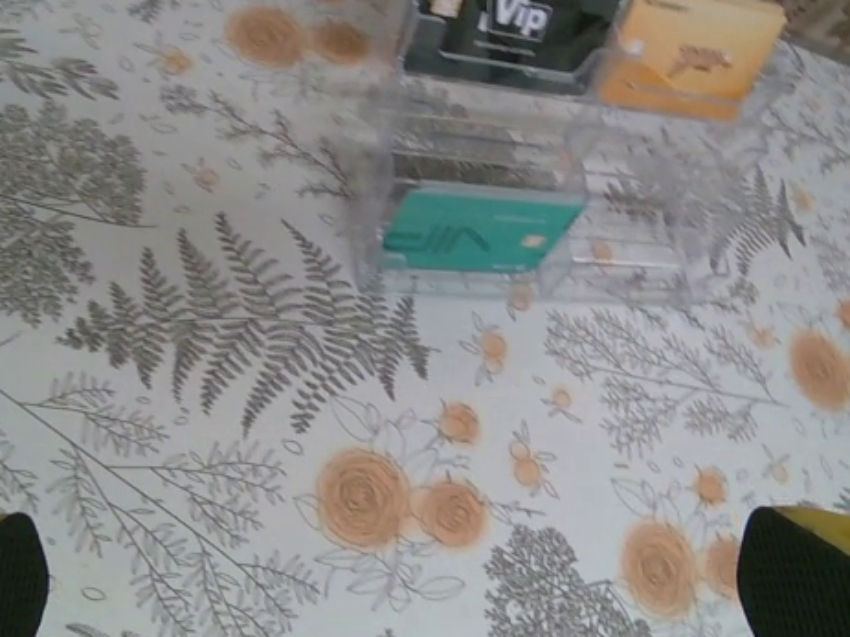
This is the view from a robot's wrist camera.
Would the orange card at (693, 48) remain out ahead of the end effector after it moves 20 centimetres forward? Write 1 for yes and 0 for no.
1
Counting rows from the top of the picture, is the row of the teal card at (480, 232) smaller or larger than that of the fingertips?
Smaller.
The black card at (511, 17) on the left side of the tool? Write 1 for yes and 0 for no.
0
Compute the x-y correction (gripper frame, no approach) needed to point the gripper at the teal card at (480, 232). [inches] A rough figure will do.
Right: 2 inches, down: 2 inches.
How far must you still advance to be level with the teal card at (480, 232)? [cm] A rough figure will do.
24 centimetres.
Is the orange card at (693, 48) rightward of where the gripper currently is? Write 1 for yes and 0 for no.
1
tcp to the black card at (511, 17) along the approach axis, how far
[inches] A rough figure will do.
10 inches.
